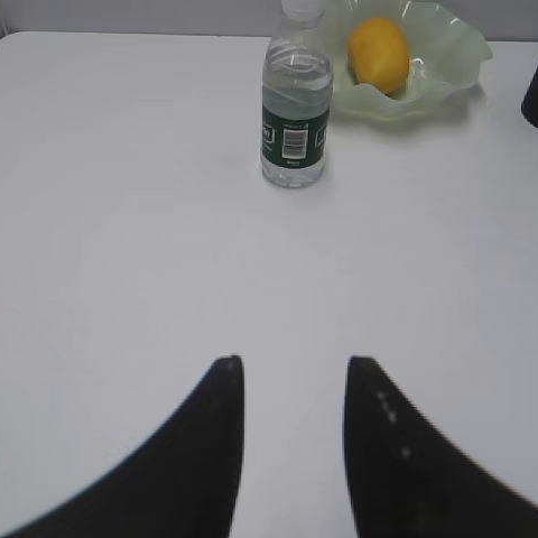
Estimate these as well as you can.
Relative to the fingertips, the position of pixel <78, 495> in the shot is lower.
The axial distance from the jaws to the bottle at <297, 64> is 35.3 cm.
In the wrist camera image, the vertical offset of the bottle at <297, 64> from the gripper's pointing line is 5.2 cm up.
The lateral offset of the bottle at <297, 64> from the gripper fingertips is 0.8 cm right.
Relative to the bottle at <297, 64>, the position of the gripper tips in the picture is lower.
